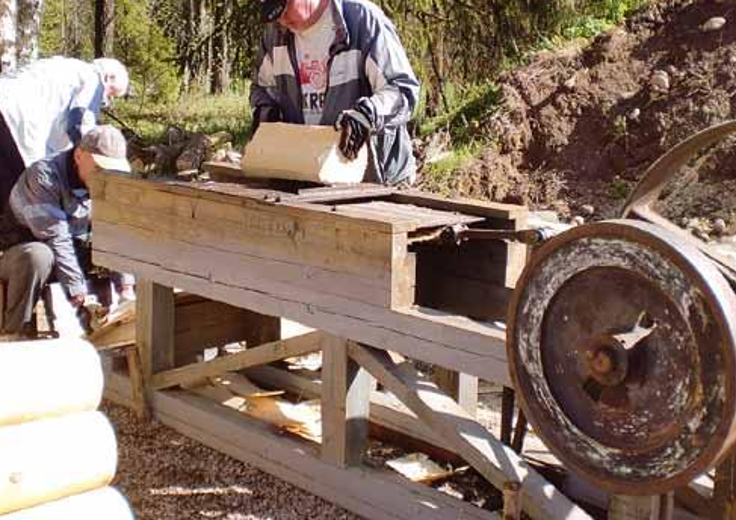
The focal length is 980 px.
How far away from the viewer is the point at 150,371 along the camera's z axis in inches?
189

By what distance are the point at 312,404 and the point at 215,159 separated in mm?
4165

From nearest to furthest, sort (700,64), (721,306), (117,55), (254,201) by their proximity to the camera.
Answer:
(721,306), (254,201), (700,64), (117,55)

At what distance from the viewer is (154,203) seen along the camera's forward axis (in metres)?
4.40

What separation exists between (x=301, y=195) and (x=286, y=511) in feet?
4.09

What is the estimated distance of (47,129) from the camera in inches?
254

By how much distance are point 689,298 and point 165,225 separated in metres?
2.65

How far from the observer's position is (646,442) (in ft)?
8.04

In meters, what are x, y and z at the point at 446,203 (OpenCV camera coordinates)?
(0.32, -0.23, 3.98)

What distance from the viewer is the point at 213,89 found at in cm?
1610

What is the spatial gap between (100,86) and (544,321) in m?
4.71

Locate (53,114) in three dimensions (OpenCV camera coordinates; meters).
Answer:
(-2.07, -0.96, 6.49)

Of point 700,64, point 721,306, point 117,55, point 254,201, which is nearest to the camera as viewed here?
point 721,306

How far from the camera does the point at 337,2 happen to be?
467cm

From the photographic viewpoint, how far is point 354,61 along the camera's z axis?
4.67m

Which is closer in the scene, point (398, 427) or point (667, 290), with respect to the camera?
point (667, 290)

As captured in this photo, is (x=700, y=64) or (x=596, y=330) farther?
(x=700, y=64)

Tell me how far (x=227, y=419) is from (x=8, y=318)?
1.73 metres

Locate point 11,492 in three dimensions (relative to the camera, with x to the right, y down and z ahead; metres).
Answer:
(-1.08, 0.70, 3.03)

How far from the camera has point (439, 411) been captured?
349 cm

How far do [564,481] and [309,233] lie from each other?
1442 millimetres

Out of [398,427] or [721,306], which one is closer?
[721,306]

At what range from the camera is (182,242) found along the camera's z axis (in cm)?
431
